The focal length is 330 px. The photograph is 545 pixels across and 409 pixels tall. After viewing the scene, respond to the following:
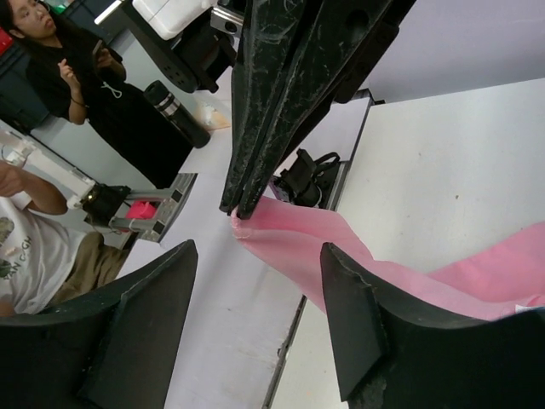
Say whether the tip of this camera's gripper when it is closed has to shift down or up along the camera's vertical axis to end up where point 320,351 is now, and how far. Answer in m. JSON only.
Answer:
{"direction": "down", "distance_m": 0.205}

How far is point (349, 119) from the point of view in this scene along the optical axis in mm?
782

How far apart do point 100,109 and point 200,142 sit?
729mm

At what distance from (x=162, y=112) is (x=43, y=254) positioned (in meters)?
0.593

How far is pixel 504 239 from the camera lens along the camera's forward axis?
1.525 ft

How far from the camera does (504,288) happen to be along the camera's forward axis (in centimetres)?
42.9

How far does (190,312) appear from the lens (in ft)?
2.357

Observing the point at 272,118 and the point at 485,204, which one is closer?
the point at 272,118

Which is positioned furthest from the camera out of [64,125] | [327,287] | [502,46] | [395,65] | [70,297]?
[64,125]

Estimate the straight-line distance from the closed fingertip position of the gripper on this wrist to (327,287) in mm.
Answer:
35

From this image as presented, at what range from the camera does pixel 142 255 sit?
93.3 centimetres

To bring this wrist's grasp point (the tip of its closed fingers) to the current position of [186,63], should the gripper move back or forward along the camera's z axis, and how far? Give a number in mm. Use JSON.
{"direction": "forward", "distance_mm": 267}

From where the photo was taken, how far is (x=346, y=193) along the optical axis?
0.668 metres

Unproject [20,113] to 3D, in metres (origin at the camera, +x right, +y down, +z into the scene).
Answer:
(-1.470, -0.557, 1.917)

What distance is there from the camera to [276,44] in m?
0.114

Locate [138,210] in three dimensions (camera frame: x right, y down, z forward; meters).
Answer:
(-0.427, 0.004, 1.056)

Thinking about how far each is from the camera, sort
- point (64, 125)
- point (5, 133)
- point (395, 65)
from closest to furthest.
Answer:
point (395, 65), point (5, 133), point (64, 125)

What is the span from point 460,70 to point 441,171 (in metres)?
0.243

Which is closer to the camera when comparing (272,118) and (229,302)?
(272,118)

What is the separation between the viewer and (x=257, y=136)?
126mm

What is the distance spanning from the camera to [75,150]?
2152 millimetres

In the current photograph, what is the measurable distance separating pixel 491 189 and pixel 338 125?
37.4cm

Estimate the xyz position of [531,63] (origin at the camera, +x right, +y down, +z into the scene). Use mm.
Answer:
(472, -266, 601)

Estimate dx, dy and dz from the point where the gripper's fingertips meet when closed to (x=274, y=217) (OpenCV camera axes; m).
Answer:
(0.007, -0.013, 0.002)

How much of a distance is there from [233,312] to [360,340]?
59.1 cm

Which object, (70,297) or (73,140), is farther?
(73,140)

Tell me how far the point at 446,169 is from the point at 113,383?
617mm
